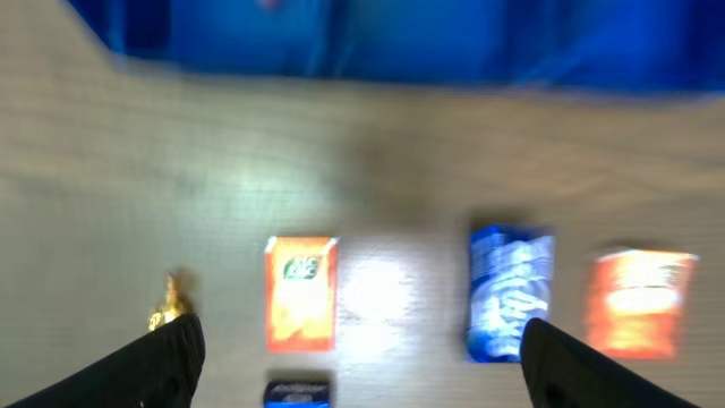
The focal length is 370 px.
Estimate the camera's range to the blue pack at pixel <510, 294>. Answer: 8.5 inches
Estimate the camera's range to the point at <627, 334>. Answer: 9.6 inches
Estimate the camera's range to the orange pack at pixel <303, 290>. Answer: 8.8 inches
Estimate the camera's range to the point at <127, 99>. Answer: 8.5 inches
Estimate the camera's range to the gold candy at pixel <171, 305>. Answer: 8.7 inches
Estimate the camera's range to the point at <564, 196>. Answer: 9.4 inches
